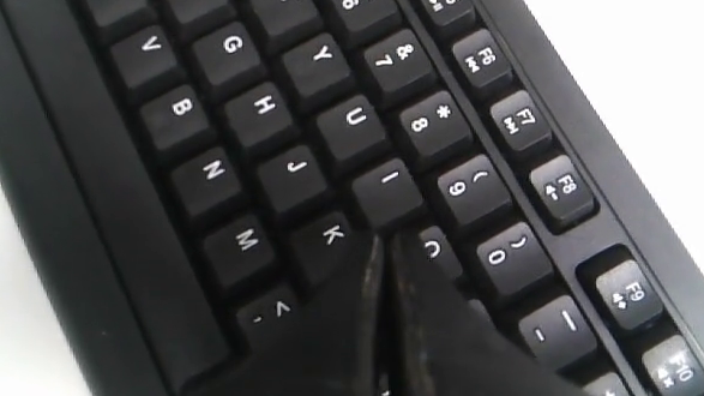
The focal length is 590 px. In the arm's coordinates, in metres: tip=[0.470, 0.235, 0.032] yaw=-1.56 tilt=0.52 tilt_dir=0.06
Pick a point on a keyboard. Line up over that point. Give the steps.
Keyboard: pixel (257, 70)
Going straight down, the gripper lands at: (385, 298)
Error right in the picture ≈ -0.034 m
Error up in the picture ≈ 0.055 m
Picture right, in the arm's axes = (cos(yaw), sin(yaw)) = (cos(-1.56), sin(-1.56)) = (0.011, -1.000)
Picture up, in the arm's axes = (-sin(yaw), cos(yaw)) = (1.000, 0.011)
Move = error right * picture right + error up * picture up = -0.034 * (0.011, -1.000) + 0.055 * (1.000, 0.011) = (0.055, 0.035) m
Goal = tip + move = (0.470, 0.235) + (0.055, 0.035) = (0.525, 0.270) m
Distance to move = sqrt(0.055^2 + 0.035^2) = 0.065 m
Lined up before the move (within 0.02 m)? 0.065 >= 0.02, so no
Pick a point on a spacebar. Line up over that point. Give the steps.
Spacebar: pixel (185, 339)
Going straight down, the gripper lands at: (385, 298)
Error right in the picture ≈ -0.047 m
Error up in the picture ≈ -0.010 m
Picture right, in the arm's axes = (cos(yaw), sin(yaw)) = (cos(-1.56), sin(-1.56)) = (0.011, -1.000)
Picture up, in the arm's axes = (-sin(yaw), cos(yaw)) = (1.000, 0.011)
Move = error right * picture right + error up * picture up = -0.047 * (0.011, -1.000) + (-0.010) * (1.000, 0.011) = (-0.011, 0.047) m
Goal = tip + move = (0.470, 0.235) + (-0.011, 0.047) = (0.459, 0.282) m
Distance to move = sqrt((-0.011)^2 + 0.047^2) = 0.048 m
Lined up before the move (within 0.02 m)? 0.048 >= 0.02, so no
